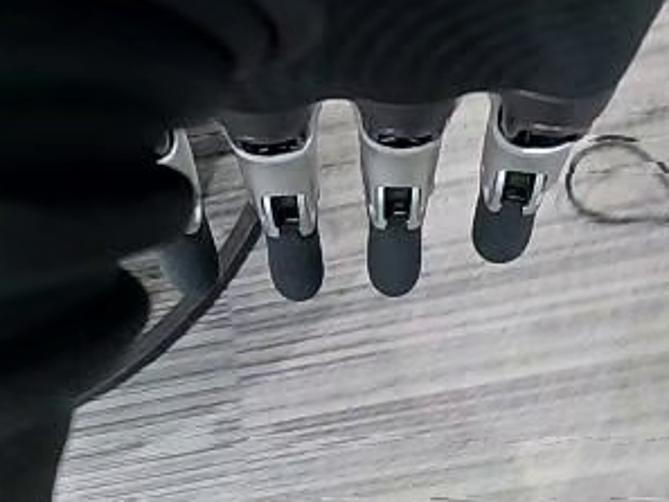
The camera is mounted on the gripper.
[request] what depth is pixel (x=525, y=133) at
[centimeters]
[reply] 14
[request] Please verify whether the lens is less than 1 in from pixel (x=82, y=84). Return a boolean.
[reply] false
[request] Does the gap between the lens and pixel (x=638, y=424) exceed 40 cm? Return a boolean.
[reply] true
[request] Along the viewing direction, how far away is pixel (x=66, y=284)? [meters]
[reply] 0.06
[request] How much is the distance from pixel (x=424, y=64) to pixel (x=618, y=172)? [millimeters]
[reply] 623
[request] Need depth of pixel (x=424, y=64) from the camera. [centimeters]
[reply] 9
